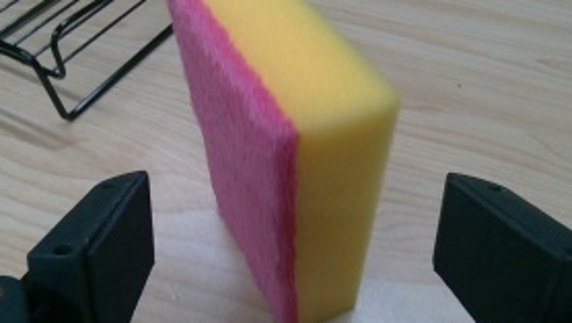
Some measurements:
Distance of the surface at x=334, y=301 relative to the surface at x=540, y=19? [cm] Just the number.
23.6
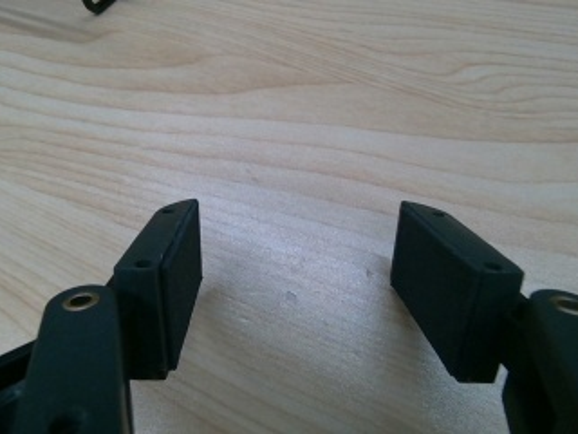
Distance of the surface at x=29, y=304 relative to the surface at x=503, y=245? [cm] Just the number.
13.9
